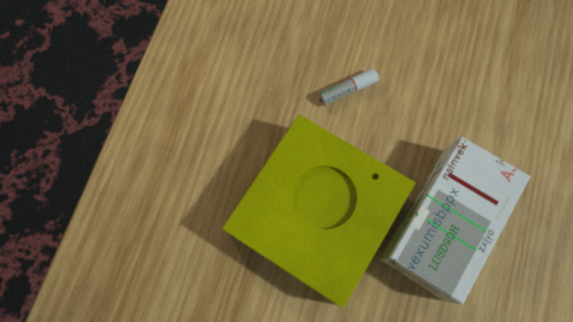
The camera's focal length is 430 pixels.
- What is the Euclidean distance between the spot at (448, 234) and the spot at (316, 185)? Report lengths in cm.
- Around 8.4 cm
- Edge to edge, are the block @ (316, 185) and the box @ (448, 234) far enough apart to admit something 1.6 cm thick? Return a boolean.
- False
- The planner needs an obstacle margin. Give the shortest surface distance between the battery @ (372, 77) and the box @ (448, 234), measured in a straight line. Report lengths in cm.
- Around 6.8 cm
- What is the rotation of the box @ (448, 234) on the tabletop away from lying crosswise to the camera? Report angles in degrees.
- Around 57°
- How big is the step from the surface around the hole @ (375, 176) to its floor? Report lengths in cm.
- Around 0.4 cm
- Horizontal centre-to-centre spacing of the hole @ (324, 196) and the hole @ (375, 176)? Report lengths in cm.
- Around 3.4 cm
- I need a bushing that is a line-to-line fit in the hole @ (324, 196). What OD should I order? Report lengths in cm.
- Around 4.0 cm
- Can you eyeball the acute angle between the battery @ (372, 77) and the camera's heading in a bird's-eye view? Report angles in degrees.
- Around 67°
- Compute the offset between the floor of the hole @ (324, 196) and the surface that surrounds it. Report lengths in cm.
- Around 0.4 cm
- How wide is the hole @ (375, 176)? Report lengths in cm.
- Around 0.4 cm
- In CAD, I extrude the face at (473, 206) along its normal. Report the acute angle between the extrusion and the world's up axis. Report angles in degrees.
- Around 0°
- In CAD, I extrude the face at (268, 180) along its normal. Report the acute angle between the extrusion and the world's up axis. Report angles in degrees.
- Around 0°
